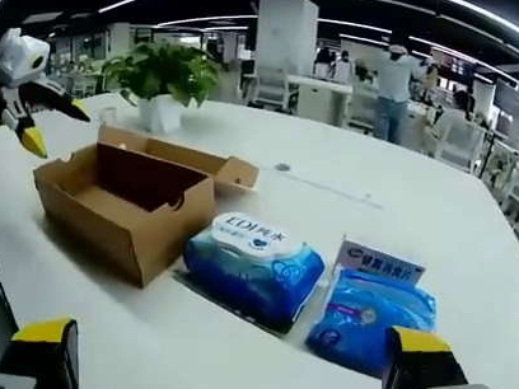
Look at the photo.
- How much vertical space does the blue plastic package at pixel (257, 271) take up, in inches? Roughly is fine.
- 3 inches
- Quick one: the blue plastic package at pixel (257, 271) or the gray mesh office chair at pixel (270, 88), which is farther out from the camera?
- the gray mesh office chair
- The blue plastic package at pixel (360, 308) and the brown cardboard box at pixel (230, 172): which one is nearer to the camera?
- the blue plastic package
